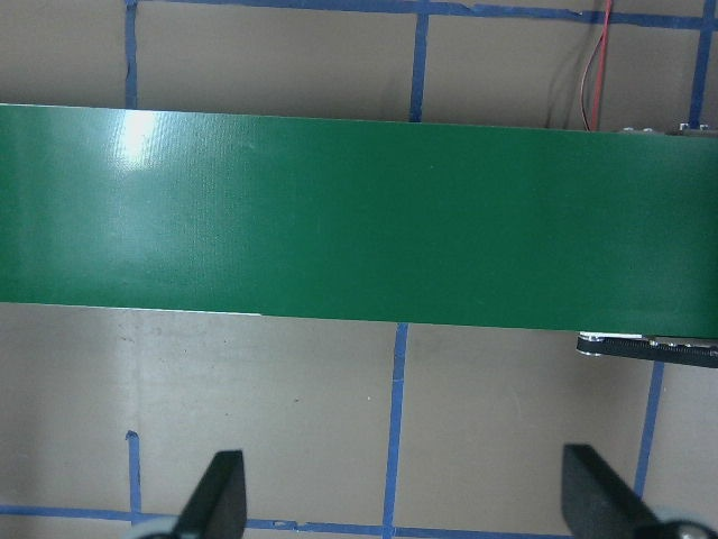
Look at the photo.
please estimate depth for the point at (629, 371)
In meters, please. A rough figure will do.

Approximately 0.48 m.

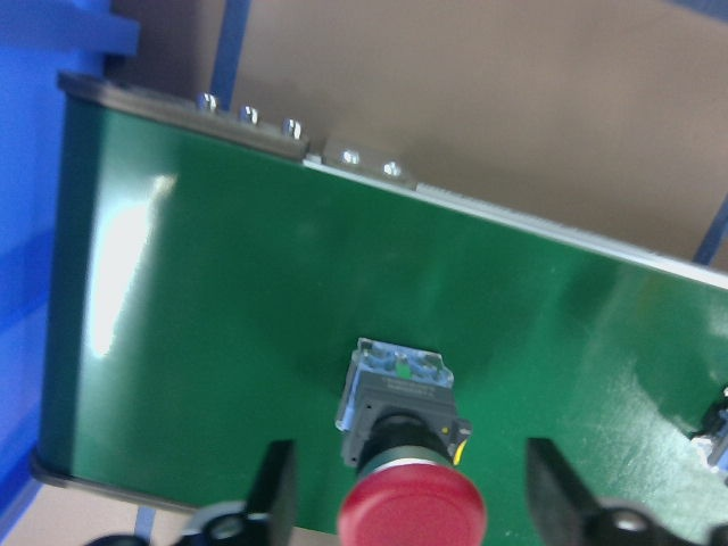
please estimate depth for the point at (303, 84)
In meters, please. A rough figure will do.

Approximately 0.23 m.

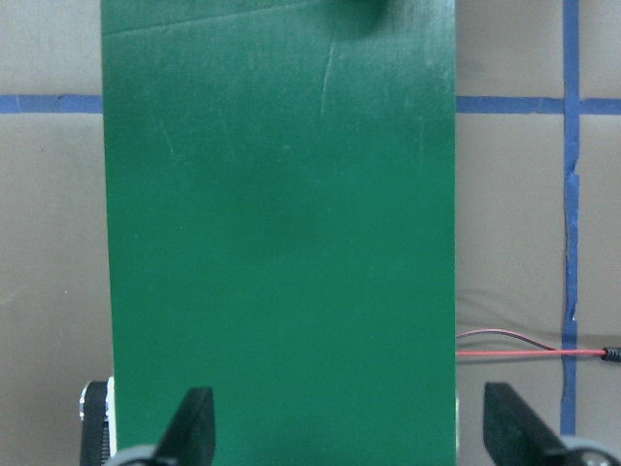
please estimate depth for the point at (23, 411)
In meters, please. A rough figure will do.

Approximately 0.26 m.

